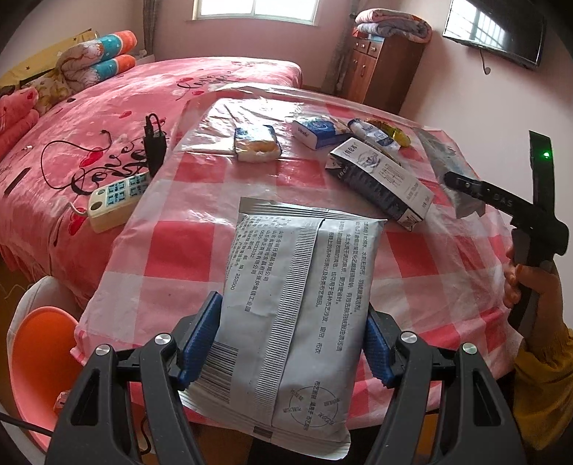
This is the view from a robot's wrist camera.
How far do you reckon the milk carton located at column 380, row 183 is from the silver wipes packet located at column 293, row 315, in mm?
Approx. 186 mm
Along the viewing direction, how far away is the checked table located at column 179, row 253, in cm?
Approx. 17.0 cm
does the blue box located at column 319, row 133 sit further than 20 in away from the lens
No
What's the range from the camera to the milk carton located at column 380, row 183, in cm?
Approx. 22.4 cm
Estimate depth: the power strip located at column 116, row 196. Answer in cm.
Approx. 27.2 cm
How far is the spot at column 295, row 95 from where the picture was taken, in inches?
Approx. 16.1 in
